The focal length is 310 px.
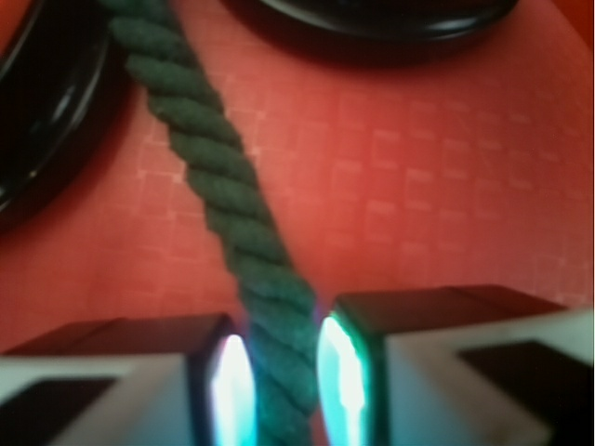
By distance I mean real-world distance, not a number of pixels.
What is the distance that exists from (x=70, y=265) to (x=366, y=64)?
0.082m

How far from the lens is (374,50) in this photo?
0.221ft

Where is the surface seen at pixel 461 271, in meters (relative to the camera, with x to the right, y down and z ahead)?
(0.039, 0.010, 0.065)

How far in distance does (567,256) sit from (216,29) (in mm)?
99

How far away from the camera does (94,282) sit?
65 mm

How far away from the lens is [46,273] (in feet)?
0.215

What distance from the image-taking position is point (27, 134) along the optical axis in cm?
5.5

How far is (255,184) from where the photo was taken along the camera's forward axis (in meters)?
0.066

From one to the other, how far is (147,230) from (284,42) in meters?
0.054

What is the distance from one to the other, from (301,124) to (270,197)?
0.018 metres

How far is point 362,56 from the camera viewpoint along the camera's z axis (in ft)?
0.230

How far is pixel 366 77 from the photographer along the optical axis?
7.0 centimetres

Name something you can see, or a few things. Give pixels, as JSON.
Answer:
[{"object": "rope", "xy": [224, 195]}]

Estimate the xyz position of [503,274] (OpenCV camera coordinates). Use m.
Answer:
(0.049, 0.010, 0.065)

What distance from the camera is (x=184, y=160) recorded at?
67 mm
